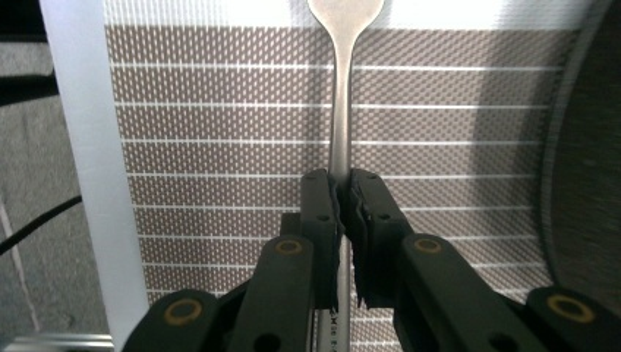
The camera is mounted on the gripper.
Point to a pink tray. Not in this picture
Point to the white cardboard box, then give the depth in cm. Can't see any white cardboard box
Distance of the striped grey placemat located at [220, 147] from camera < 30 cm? Yes
